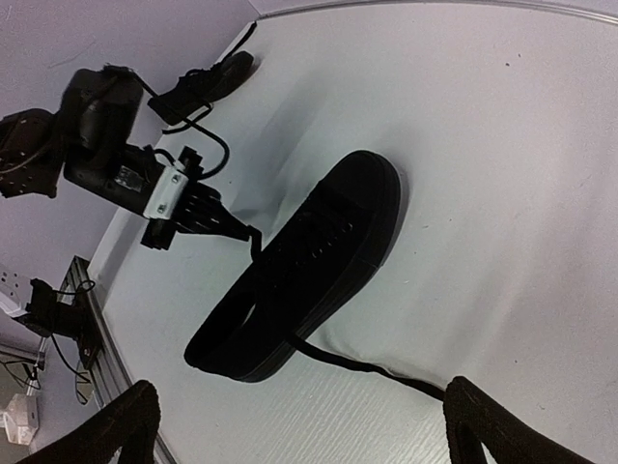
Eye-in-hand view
| depth at the surface at (382, 117) | 34.6 cm |
| proximity winner the surface at (93, 50) vs the surface at (272, 384) | the surface at (272, 384) |
| direct distance the surface at (293, 411)–the surface at (371, 184) | 21.0 cm |
| deeper object, the surface at (250, 209) vs the surface at (371, 184) | the surface at (250, 209) |
| depth of the surface at (246, 418) | 29.3 cm |
| the surface at (293, 411) depth (from camera) | 27.1 cm |
